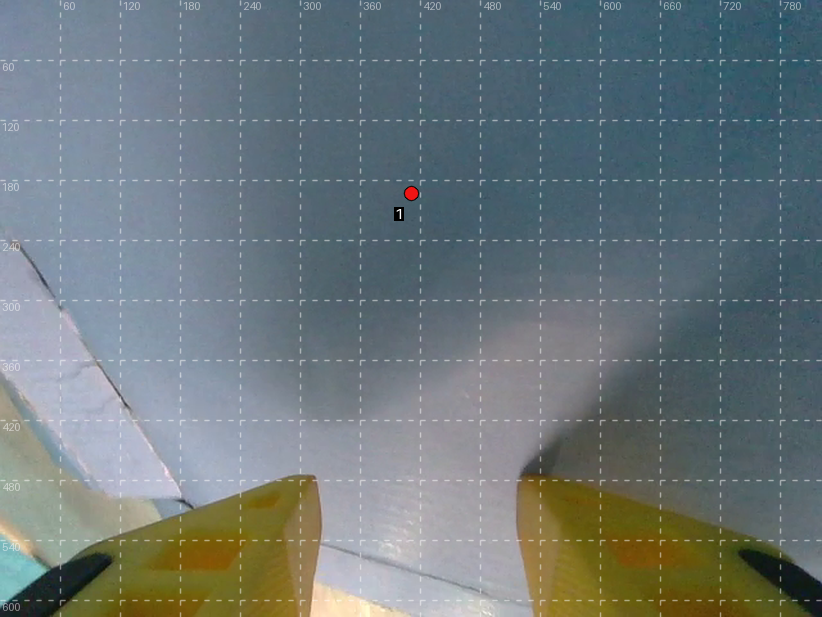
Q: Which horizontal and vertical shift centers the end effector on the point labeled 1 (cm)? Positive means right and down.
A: -0.2, -5.7
